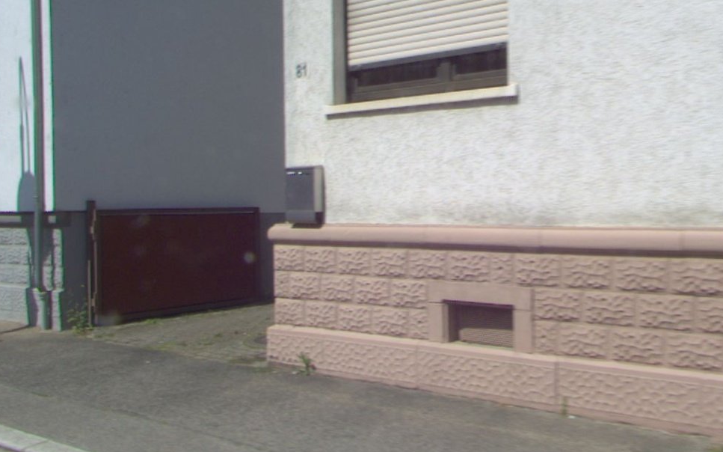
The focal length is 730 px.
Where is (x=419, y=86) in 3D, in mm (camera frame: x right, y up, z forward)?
(479, 1096, 5970)

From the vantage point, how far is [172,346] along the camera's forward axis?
8.12 meters

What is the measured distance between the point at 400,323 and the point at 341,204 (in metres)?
1.16

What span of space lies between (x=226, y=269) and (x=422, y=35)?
18.9ft

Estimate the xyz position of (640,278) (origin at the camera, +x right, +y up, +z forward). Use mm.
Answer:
(1813, -335, 4570)

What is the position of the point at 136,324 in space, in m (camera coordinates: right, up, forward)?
(-2.69, -1.15, 9.55)

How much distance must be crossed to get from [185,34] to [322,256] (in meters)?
5.21

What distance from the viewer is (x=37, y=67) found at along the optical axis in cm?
928

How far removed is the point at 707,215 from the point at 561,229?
101 cm

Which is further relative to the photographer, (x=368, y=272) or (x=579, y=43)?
(x=368, y=272)

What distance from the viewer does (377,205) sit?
242 inches

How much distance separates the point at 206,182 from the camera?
35.0 ft

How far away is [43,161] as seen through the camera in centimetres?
934

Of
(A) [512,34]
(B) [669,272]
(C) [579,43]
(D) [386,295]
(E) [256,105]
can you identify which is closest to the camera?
(B) [669,272]

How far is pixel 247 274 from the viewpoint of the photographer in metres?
11.0

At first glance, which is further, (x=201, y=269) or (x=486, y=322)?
(x=201, y=269)

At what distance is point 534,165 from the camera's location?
5143 mm

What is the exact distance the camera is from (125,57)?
9802mm

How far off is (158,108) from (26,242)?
226cm

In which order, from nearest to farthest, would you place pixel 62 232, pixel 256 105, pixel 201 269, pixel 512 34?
pixel 512 34 < pixel 62 232 < pixel 201 269 < pixel 256 105

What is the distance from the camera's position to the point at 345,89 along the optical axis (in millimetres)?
6454

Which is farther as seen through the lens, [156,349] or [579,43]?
[156,349]

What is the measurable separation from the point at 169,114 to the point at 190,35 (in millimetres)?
1113
